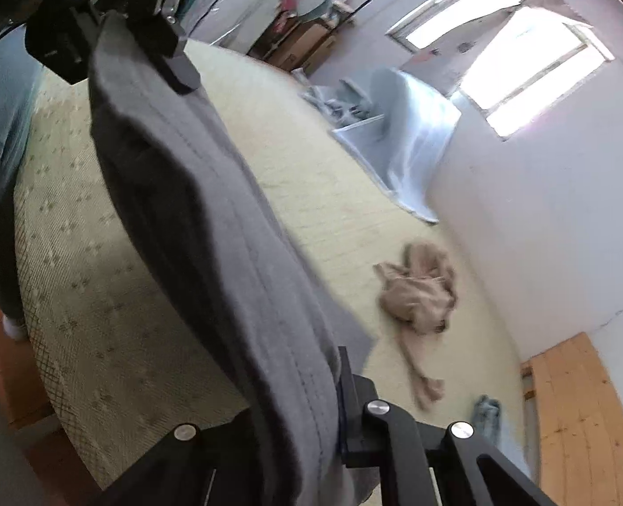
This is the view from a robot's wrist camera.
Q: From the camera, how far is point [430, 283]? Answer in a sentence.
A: Its depth is about 0.467 m.
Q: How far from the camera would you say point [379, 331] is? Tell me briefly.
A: Roughly 0.397 m from the viewpoint.
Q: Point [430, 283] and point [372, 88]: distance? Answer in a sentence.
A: I get 0.994 m.
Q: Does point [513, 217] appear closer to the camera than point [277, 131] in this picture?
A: no
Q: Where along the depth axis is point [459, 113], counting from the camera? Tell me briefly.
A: Approximately 1.065 m.
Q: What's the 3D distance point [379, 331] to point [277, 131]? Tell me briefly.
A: Close to 0.489 m.
